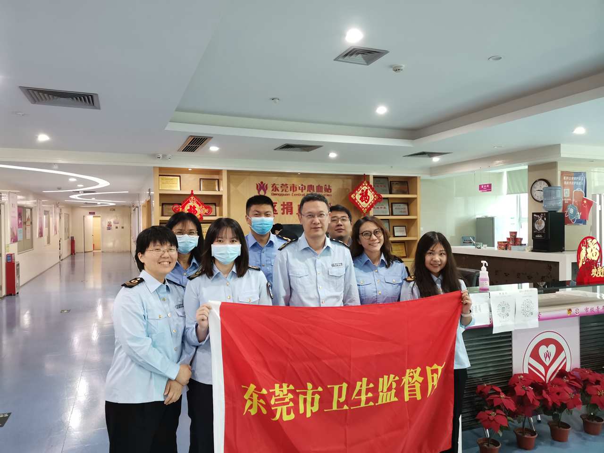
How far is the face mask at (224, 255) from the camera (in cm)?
212.0
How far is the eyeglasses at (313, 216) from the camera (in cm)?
244.0
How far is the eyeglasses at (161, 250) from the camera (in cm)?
202.0
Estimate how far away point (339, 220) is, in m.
2.929
